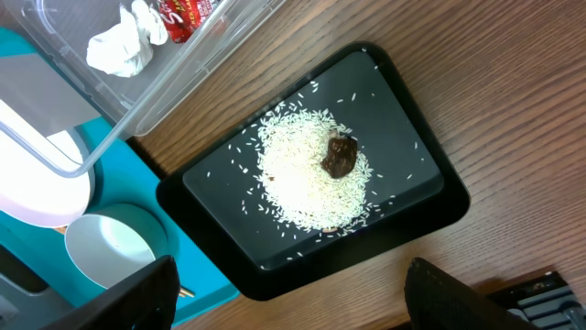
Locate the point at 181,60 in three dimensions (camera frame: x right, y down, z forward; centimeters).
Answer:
(-6.9, -6.6, 18.8)

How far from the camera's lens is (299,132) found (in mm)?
301

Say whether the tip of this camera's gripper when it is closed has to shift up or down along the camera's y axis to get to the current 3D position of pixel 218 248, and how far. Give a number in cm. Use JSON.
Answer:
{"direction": "down", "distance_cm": 6.7}

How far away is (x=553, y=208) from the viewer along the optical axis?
0.29 metres

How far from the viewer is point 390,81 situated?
0.874 feet

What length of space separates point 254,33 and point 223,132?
0.10m

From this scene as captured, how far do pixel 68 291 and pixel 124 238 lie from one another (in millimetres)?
184

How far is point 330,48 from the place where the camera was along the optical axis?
0.874ft

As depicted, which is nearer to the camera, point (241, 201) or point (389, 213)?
point (389, 213)

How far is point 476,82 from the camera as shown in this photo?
257 millimetres

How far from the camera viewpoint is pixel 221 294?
41.2 centimetres

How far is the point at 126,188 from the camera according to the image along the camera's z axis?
370 mm

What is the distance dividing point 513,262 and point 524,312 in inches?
2.26

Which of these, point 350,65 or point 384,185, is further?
point 384,185

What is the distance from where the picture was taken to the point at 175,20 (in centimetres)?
25.1

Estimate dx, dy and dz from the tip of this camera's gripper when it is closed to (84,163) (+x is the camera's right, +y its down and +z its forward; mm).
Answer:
(-165, -35, 141)

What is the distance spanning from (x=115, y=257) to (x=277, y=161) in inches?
10.75

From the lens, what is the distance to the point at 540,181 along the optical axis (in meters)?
0.28

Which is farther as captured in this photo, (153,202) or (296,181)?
(153,202)

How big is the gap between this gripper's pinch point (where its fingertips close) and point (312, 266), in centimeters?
27.3

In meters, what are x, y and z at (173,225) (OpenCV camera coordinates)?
(-0.150, 0.079, 0.381)

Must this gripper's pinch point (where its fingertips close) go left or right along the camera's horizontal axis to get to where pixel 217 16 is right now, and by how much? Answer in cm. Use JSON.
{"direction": "left", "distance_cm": 4.3}

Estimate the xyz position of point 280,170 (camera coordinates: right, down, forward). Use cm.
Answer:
(-1.1, 0.8, 32.2)

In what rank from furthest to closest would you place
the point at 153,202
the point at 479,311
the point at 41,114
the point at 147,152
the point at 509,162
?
the point at 153,202, the point at 147,152, the point at 509,162, the point at 41,114, the point at 479,311

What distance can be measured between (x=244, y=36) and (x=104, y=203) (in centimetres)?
28.5

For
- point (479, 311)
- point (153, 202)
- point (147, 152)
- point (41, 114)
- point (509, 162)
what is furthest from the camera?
point (153, 202)

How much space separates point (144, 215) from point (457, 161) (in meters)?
0.35
